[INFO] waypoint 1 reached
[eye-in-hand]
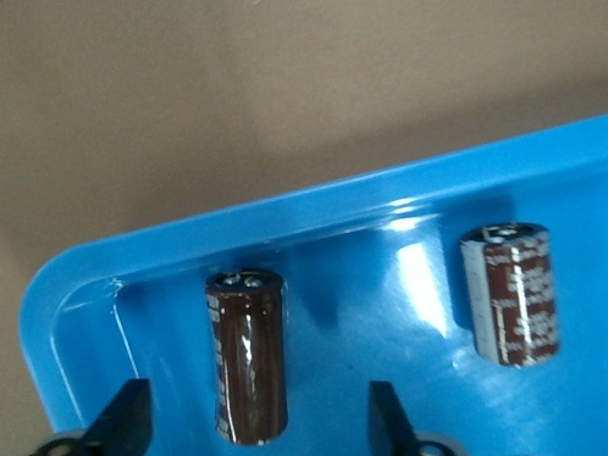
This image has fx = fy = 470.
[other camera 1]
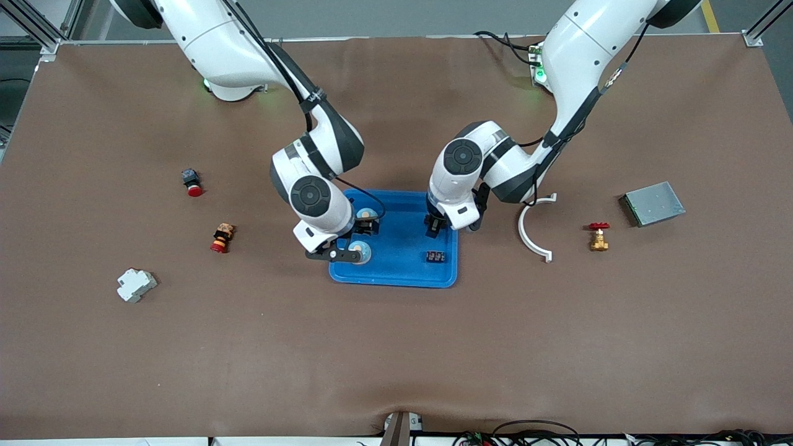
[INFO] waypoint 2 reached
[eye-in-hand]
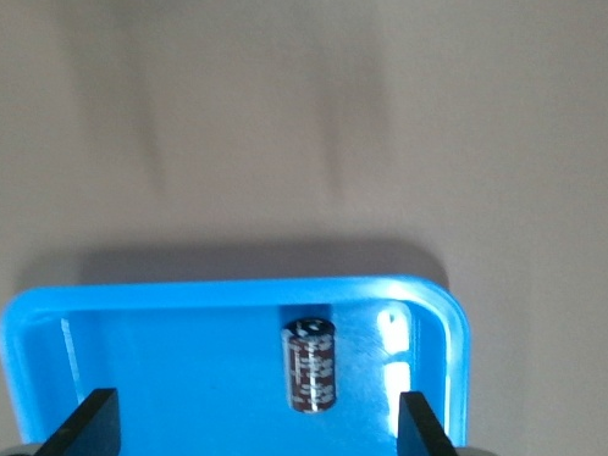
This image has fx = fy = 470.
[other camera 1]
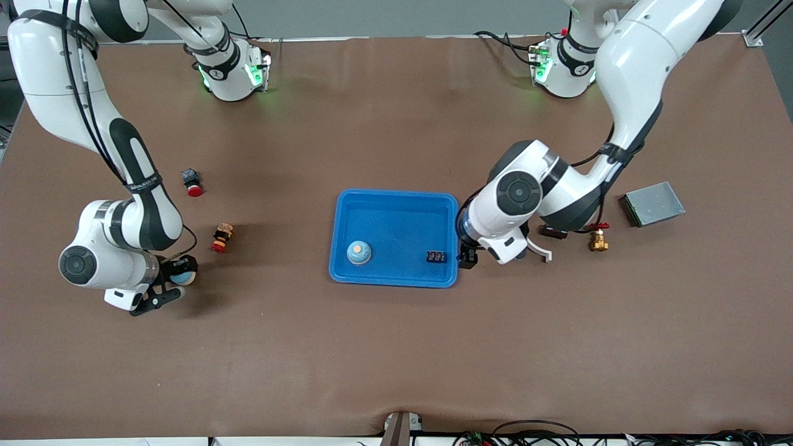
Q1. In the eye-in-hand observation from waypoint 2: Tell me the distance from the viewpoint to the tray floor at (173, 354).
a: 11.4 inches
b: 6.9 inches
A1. a

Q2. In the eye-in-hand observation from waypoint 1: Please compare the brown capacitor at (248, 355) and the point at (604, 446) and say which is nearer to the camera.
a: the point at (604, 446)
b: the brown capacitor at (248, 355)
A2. b

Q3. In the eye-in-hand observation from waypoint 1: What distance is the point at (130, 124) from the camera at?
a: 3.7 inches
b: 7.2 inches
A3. b

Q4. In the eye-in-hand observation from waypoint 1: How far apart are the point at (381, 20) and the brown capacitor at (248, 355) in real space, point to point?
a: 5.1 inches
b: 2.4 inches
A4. a

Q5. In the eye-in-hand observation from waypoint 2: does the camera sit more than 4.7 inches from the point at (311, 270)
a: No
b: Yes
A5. b

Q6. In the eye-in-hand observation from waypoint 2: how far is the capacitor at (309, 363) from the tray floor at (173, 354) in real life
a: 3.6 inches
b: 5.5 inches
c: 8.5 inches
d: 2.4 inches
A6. a

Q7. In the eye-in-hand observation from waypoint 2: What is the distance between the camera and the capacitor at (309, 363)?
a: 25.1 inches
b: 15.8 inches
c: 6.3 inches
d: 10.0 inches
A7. d

